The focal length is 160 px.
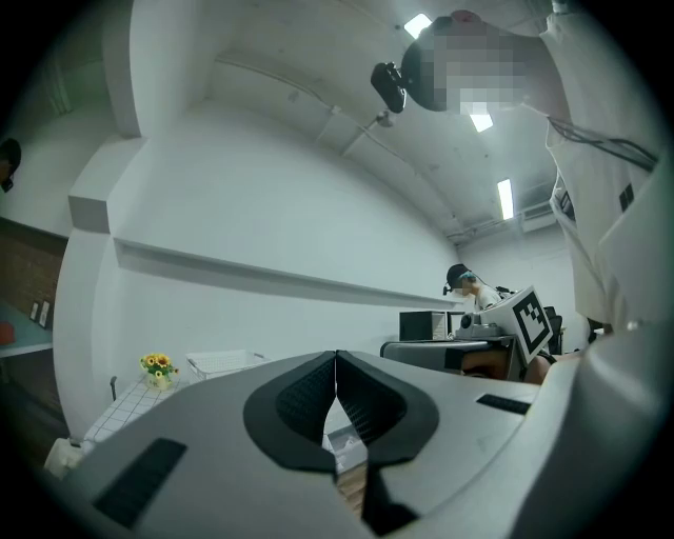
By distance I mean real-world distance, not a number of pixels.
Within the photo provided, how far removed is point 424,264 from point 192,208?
2715 millimetres

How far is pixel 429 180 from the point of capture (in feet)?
6.863

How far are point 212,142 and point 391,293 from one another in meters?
2.214

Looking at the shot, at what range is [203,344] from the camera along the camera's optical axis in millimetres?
778

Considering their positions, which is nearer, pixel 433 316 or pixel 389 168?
pixel 433 316

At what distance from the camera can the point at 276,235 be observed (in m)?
1.073

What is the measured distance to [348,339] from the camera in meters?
1.394

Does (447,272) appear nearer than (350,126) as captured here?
No

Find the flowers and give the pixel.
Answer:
(158, 364)

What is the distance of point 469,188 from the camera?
2070mm

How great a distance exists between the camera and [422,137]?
1489 mm

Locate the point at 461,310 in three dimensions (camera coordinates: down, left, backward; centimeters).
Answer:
(96.7, -298.1, -315.8)

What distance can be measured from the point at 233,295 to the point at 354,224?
121.8 cm

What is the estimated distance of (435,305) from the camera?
2.515 metres

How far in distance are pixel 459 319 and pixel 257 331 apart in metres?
1.989

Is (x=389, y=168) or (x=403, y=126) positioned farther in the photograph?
(x=389, y=168)

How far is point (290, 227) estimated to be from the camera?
1143mm

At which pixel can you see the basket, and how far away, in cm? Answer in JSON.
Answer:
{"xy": [228, 362], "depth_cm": 67.9}

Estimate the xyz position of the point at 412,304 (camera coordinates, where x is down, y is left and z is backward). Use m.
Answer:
(0.497, -1.067, -2.090)
